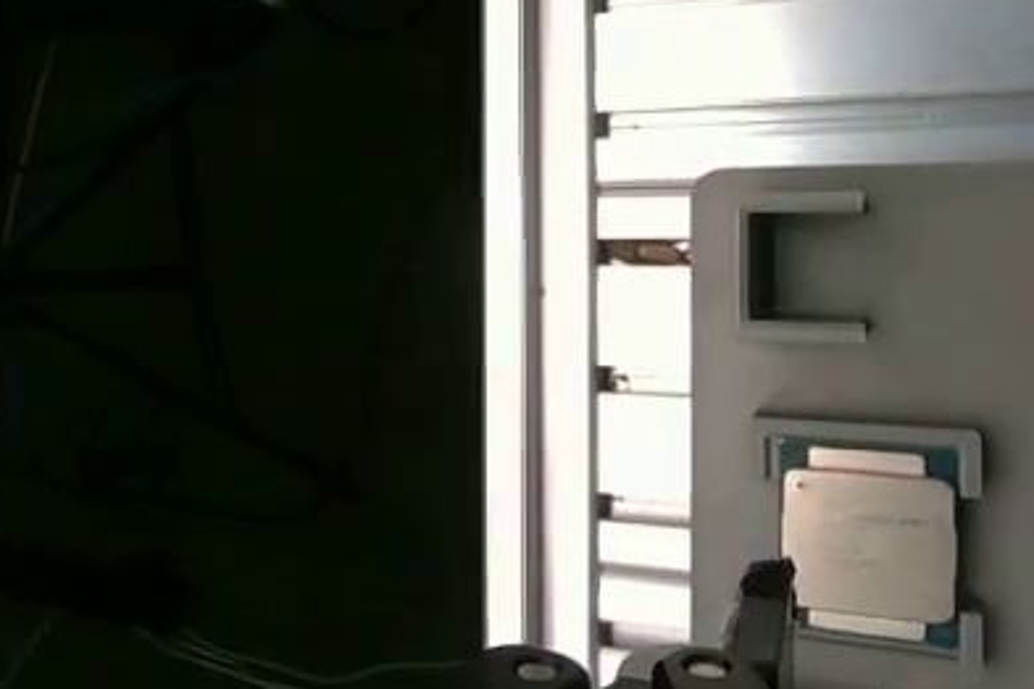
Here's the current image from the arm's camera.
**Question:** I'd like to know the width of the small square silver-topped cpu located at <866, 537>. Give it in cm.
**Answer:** 4.4 centimetres

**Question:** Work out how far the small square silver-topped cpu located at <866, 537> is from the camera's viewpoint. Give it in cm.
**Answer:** The small square silver-topped cpu located at <866, 537> sits about 28.4 centimetres away.

